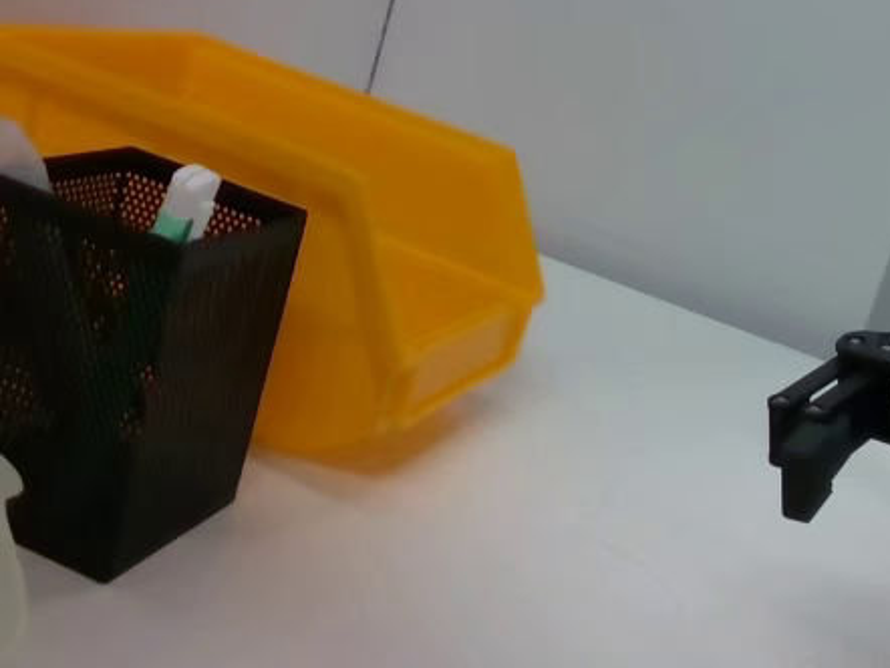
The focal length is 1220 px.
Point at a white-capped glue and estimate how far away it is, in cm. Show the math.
Pixel: (188, 196)
Opposite edges: (173, 242), (202, 167)
Size in pixels = sqrt((202 - 173)**2 + (242 - 167)**2) = 80 px
Real size ~ 2.3 cm
Depth = focal length * real size / size in pixels = 1220 * 2.3 / 80 = 35.1 cm
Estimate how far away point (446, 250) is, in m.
0.584
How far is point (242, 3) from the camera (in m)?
0.734
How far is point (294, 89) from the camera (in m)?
0.599
